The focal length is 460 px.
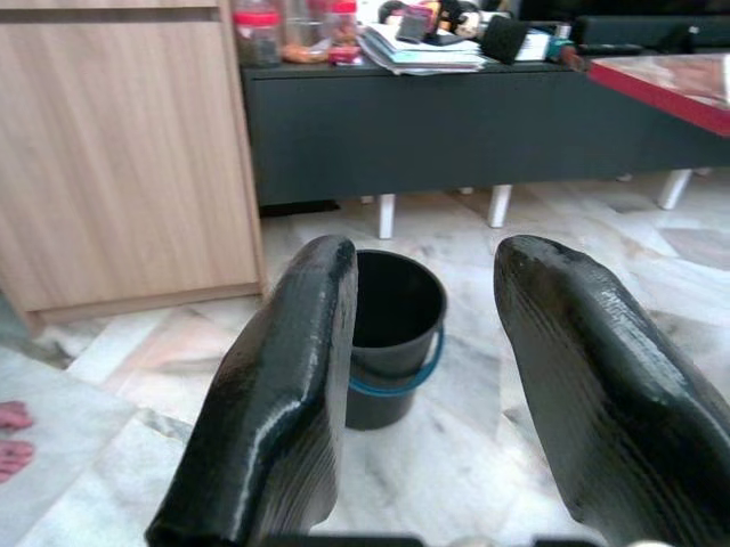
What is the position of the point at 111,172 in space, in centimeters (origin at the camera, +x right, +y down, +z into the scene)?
(-49.2, -18.3, 90.2)

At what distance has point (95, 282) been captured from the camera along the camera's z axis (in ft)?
3.381

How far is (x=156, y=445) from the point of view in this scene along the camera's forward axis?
870 millimetres

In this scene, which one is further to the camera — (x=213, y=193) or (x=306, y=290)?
(x=213, y=193)

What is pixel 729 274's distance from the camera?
1.349 metres

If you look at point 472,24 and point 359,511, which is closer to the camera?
point 359,511

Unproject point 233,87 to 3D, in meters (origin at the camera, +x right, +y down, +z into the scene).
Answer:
(-0.243, -0.334, 0.861)

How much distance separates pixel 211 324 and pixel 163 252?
213 millimetres

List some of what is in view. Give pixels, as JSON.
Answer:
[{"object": "bucket", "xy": [392, 324]}]

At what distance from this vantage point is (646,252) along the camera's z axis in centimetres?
141.8

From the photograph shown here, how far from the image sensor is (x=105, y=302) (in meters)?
1.078

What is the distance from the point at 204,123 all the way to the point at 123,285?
43.2 cm

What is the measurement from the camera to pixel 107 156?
882 mm

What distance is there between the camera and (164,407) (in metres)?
0.935

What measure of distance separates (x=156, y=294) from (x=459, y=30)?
3.508 feet

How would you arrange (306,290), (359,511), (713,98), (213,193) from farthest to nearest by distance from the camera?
(213,193), (359,511), (713,98), (306,290)

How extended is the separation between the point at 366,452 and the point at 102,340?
0.669 m

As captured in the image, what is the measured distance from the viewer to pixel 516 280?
0.086 meters
